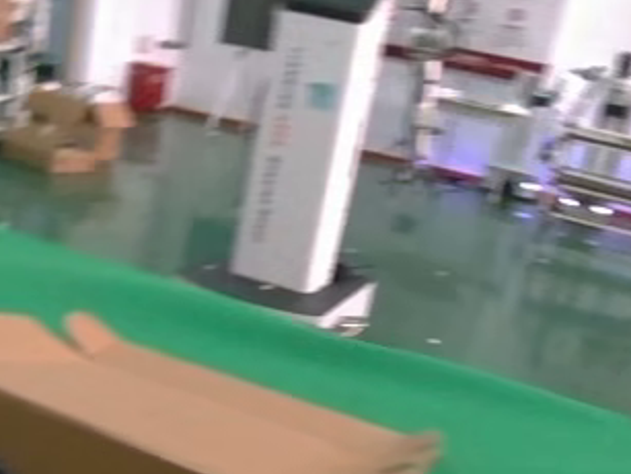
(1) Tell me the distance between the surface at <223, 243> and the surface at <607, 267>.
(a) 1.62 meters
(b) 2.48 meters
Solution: b
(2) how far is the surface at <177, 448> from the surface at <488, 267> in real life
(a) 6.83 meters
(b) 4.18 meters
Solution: b
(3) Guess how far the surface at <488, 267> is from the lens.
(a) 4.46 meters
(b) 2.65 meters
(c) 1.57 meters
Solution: a
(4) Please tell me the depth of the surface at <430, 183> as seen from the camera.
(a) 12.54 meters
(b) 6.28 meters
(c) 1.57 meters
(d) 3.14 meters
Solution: b
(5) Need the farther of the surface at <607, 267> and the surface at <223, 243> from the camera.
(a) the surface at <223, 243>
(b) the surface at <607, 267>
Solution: b
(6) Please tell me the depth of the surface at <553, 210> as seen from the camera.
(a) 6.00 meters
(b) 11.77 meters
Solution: a
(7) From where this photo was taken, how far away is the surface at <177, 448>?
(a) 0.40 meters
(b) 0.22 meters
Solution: a
